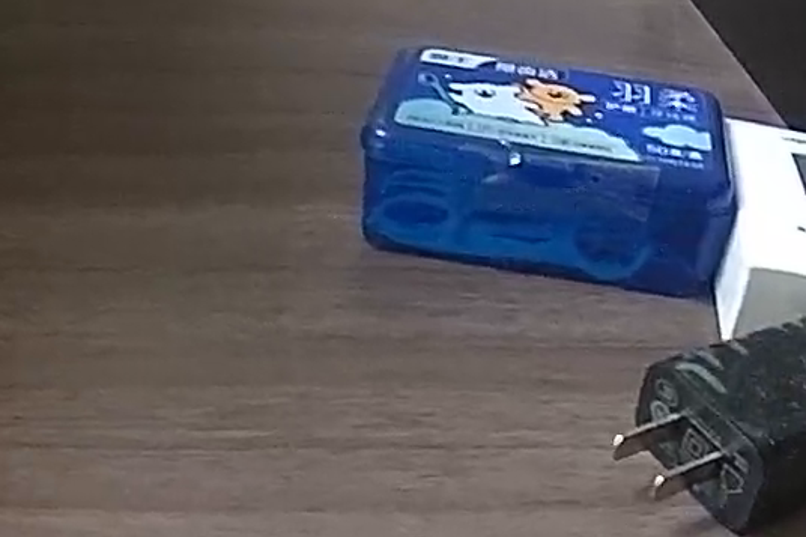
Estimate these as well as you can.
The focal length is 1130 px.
[request] Is the black plug adapter or the blue tissue box at (501, 163) the larger object in real life?
[reply] the blue tissue box
[request] Horizontal direction for moving the black plug adapter to the blue tissue box at (501, 163)? (left/right)
[reply] left
[request] The black plug adapter remains still. In the picture, must the blue tissue box at (501, 163) travel down or up to get to it?
[reply] down
